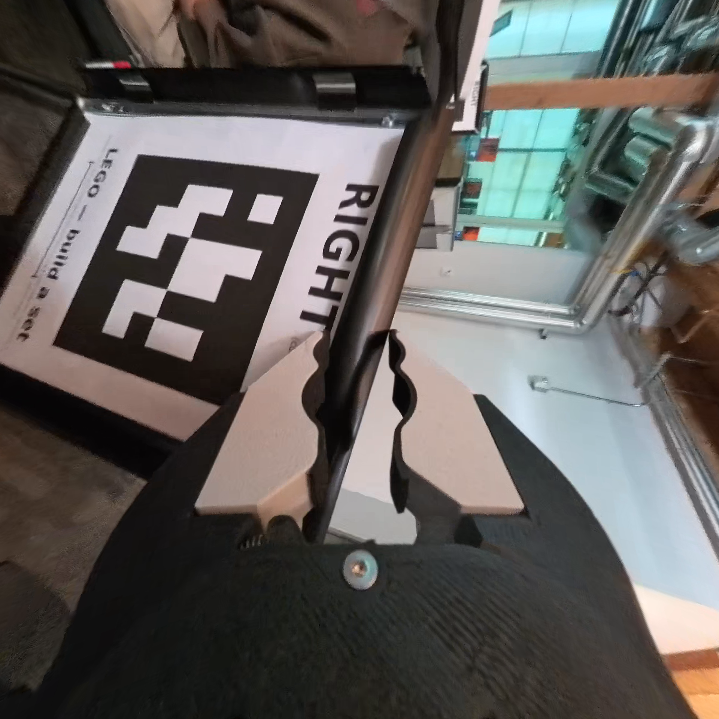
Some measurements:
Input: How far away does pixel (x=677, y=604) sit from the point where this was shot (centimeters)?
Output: 163.5cm.
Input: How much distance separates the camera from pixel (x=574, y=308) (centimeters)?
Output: 318.7cm.
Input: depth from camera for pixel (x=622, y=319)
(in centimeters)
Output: 327.6cm.
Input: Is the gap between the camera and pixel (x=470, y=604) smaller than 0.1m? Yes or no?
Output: Yes.
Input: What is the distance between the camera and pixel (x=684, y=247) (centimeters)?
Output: 212.9cm.
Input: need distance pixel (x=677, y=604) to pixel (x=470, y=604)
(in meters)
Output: 2.669m.
